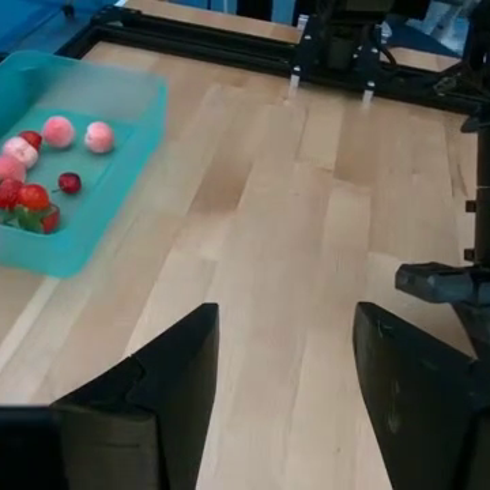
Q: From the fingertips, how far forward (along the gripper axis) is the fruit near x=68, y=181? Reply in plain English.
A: The axial distance from the jaws to the fruit near x=68, y=181 is 34.6 cm.
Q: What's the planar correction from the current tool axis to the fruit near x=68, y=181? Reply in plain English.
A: Aligning the claw with the fruit near x=68, y=181 in the end effector's frame takes 19.4 cm to the left and 3.1 cm down.
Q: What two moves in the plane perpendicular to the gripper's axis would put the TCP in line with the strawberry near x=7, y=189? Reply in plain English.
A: To center the strawberry near x=7, y=189 on the tool axis, the gripper moves 23.9 cm to the left and 3.2 cm down.
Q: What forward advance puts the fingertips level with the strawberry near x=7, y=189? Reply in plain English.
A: To be level with the strawberry near x=7, y=189, the gripper must still advance 31.0 cm.
